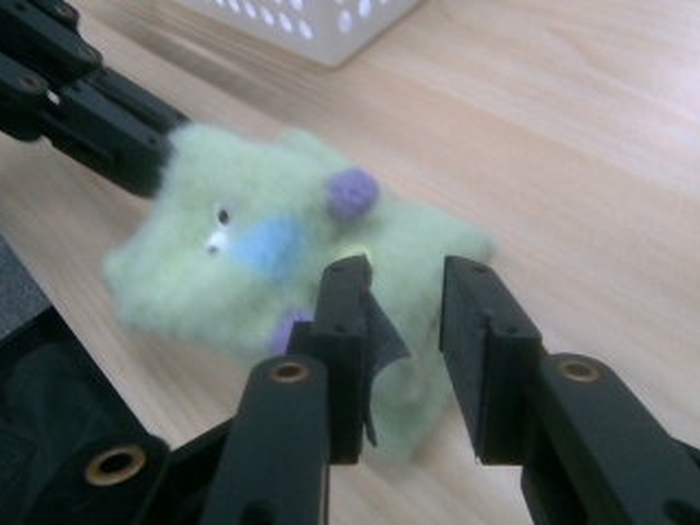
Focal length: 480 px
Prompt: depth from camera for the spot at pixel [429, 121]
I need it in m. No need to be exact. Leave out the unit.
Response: 0.22

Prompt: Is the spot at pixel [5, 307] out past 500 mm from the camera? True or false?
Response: true

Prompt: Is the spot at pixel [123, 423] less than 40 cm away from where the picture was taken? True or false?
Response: true

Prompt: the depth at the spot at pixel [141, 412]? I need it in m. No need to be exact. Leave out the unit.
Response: 0.17

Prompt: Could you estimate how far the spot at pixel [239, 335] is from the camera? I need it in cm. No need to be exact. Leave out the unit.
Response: 13

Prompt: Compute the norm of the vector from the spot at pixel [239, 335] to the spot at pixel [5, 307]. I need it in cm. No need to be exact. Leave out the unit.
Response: 128

